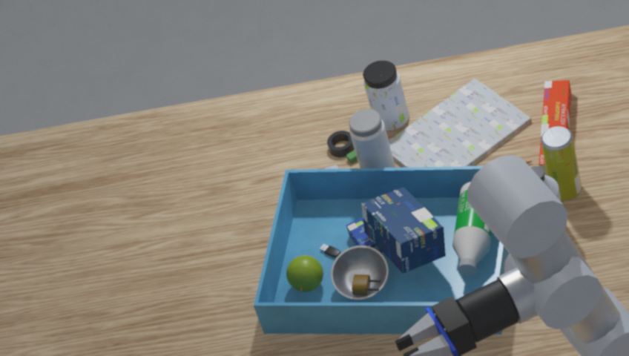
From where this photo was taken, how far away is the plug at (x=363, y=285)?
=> about 3.30 m
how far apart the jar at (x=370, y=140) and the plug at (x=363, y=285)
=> about 0.26 m
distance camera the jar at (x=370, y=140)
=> about 3.40 m
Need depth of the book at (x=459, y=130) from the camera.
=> about 3.53 m
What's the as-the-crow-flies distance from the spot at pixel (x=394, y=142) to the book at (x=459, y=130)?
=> about 0.12 m
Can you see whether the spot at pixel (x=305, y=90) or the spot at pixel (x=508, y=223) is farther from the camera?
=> the spot at pixel (x=305, y=90)
